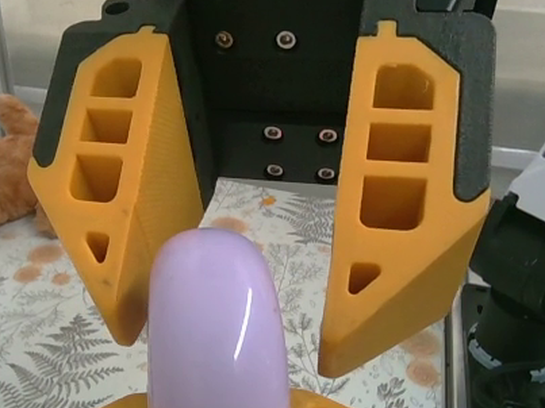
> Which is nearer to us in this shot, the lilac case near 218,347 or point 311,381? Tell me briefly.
It looks like the lilac case near 218,347 is nearer.
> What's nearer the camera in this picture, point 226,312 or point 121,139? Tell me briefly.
Point 226,312 is in front.
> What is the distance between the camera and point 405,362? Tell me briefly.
It's about 481mm away.
